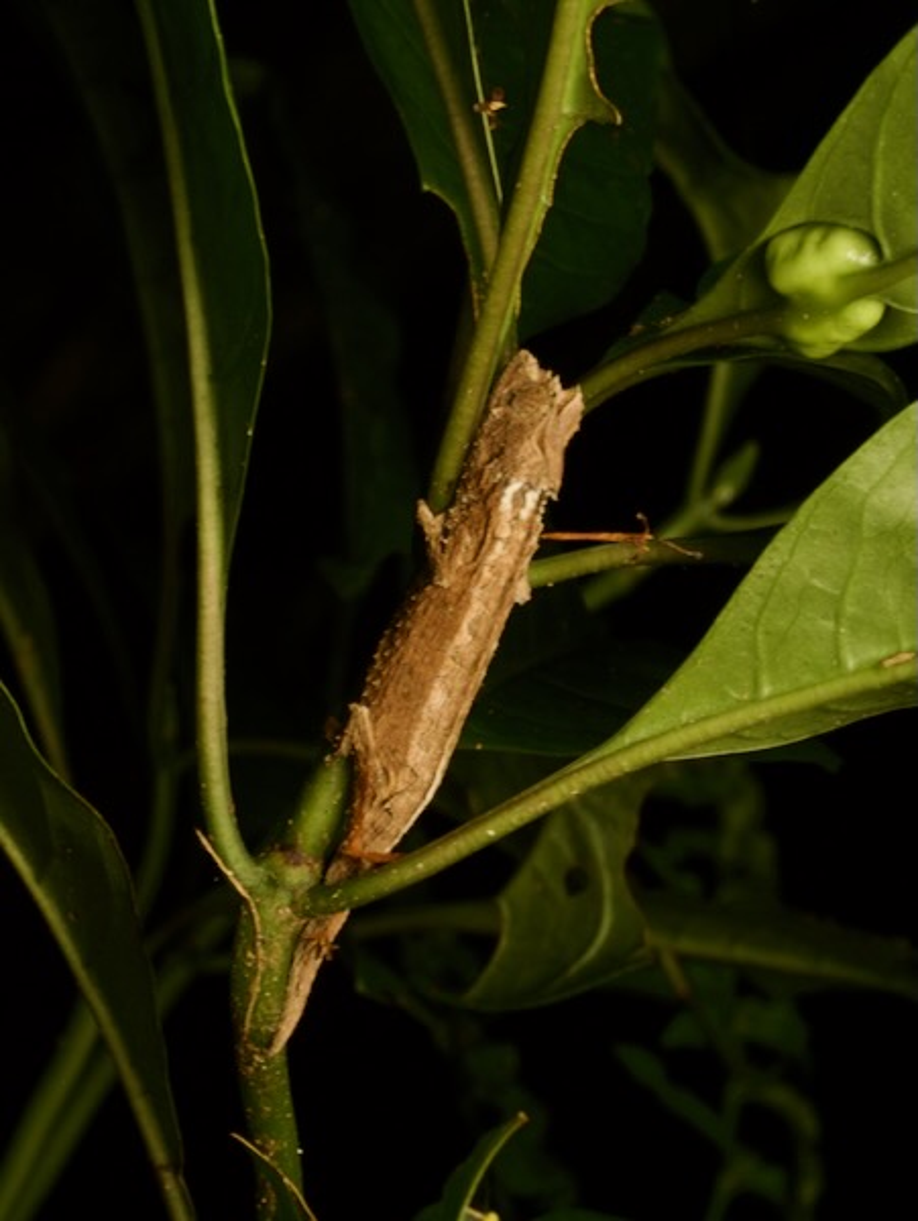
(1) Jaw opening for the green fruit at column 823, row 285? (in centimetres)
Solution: Roughly 1.3 cm
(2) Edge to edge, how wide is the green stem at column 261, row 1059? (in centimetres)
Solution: Roughly 0.5 cm
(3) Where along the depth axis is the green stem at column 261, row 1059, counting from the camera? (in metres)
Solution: Roughly 0.247 m
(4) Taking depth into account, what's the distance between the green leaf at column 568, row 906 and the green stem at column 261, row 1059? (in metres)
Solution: Roughly 0.075 m
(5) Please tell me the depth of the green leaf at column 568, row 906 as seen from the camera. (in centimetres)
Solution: Roughly 31.3 cm
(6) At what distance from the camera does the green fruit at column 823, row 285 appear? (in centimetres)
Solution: Roughly 23.6 cm
